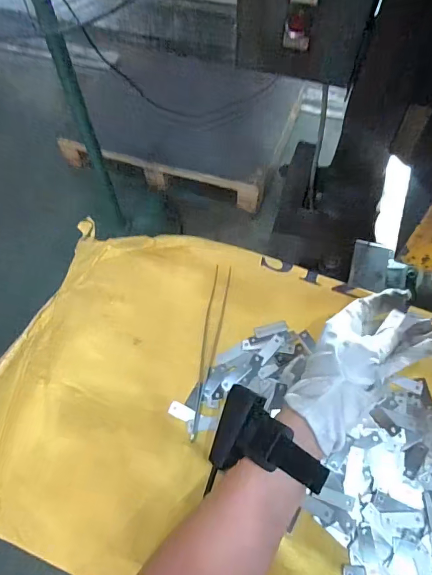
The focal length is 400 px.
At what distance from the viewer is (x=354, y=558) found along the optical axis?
327 millimetres

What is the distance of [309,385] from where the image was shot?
12.18 inches

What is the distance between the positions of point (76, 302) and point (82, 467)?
0.541 feet

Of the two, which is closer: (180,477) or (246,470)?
(246,470)

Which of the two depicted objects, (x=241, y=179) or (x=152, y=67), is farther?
(x=152, y=67)

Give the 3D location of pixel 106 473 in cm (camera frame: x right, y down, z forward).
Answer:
(-9.9, 16.7, 35.8)

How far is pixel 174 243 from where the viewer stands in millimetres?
471

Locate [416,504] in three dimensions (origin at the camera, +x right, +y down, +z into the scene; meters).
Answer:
(0.172, 0.186, 0.341)

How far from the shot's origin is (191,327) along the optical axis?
425mm

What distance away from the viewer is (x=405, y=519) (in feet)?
1.11

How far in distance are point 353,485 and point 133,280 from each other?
293mm

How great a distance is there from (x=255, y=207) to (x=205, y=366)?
1.01 meters

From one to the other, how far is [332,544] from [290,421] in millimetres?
120

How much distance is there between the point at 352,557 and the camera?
1.074 ft

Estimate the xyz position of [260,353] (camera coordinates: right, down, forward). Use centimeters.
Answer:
(4.6, 6.9, 41.2)

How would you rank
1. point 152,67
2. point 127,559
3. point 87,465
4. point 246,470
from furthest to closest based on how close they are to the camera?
point 152,67 → point 87,465 → point 127,559 → point 246,470

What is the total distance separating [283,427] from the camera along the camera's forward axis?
1.000ft

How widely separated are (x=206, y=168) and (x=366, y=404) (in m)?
1.13

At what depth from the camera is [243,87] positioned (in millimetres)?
1295

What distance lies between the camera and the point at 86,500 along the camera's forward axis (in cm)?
35.0

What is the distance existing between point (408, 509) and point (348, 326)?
0.534 feet

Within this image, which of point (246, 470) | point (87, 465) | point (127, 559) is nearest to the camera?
point (246, 470)

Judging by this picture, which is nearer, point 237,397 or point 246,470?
point 246,470
